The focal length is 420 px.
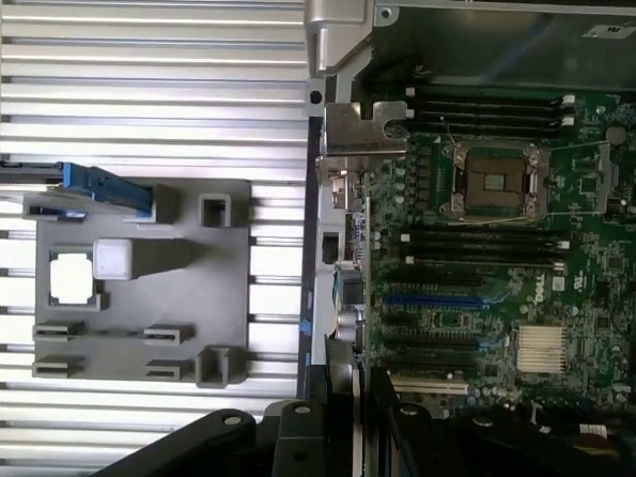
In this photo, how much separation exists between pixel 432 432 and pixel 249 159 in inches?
14.57

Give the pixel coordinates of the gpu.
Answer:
[347, 133]

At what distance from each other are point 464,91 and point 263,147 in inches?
7.96

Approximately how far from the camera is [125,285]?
42.3 cm

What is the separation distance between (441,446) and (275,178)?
364mm

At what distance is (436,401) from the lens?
401 mm

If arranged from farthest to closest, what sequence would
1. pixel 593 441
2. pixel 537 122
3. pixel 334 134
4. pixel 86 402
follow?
pixel 86 402 → pixel 537 122 → pixel 593 441 → pixel 334 134

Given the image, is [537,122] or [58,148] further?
[58,148]

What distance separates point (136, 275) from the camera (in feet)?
0.96

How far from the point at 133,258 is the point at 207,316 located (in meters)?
0.15

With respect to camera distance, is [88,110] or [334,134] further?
[88,110]

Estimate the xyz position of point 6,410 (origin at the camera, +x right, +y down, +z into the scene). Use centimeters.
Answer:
(-32.8, 18.1, 43.1)

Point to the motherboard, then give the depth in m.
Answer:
(486, 256), 0.400 m

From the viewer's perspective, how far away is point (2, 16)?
438mm

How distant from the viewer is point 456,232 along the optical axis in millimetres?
402

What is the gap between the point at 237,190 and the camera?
0.42 m

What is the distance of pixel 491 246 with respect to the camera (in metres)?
0.40

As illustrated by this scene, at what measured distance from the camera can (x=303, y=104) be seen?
428 millimetres

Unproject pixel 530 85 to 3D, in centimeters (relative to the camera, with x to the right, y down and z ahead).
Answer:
(20.0, -14.4, 39.7)
